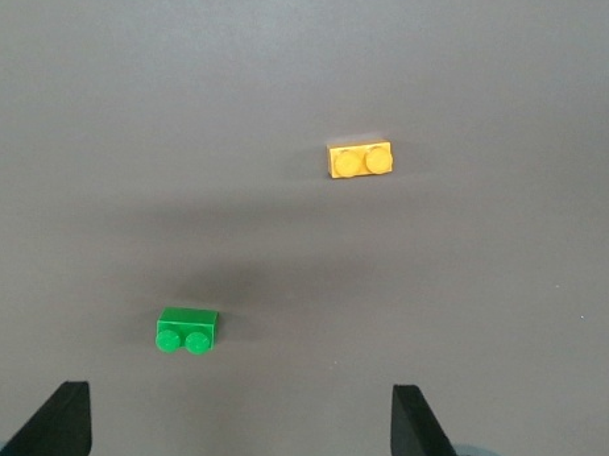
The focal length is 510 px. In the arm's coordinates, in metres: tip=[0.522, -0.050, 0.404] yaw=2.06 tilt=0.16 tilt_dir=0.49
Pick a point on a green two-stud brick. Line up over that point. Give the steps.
Green two-stud brick: pixel (189, 330)
Going straight down, the gripper lands at: (265, 167)
Error right in the image ≈ -0.089 m
Error up in the image ≈ -0.174 m
Image right, in the arm's axes = (cos(yaw), sin(yaw)) = (cos(2.06), sin(2.06)) = (-0.470, 0.883)
Image up, in the arm's axes = (-sin(yaw), cos(yaw)) = (-0.883, -0.470)
Move = error right × image right + error up × image up = -0.089 × (-0.470, 0.883) + (-0.174) × (-0.883, -0.470) = (0.195, 0.003) m
Target = tip + move = (0.522, -0.050) + (0.195, 0.003) = (0.717, -0.047) m
Length of the move = √(0.195² + 0.003²) = 0.195 m
Lined up already (within 0.02 m)? 0.195 ≥ 0.02, so no
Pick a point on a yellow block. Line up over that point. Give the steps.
Yellow block: pixel (357, 160)
Going straight down, the gripper lands at: (265, 167)
Error right in the image ≈ 0.095 m
Error up in the image ≈ 0.012 m
Image right, in the arm's axes = (cos(yaw), sin(yaw)) = (cos(2.06), sin(2.06)) = (-0.470, 0.883)
Image up, in the arm's axes = (-sin(yaw), cos(yaw)) = (-0.883, -0.470)
Move = error right × image right + error up × image up = 0.095 × (-0.470, 0.883) + 0.012 × (-0.883, -0.470) = (-0.055, 0.078) m
Target = tip + move = (0.522, -0.050) + (-0.055, 0.078) = (0.467, 0.028) m
Length of the move = √((-0.055)² + 0.078²) = 0.095 m
Lined up already (within 0.02 m)? 0.095 ≥ 0.02, so no
